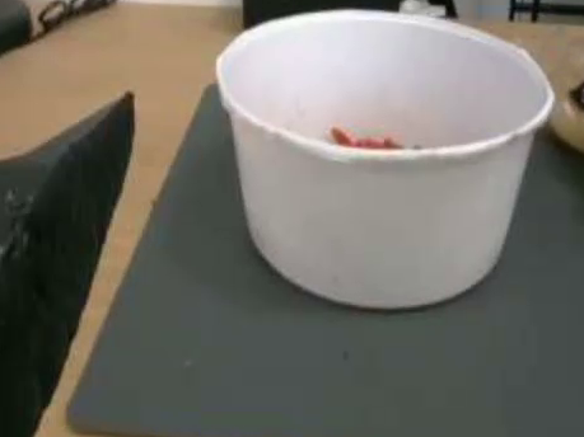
Q: Before I do anything, I need to know how wide the bowl is. A rough figure will do.
A: 18 cm
Q: Checking: how far is the bowl from my camera right now? A rough figure will do.
A: 33 cm
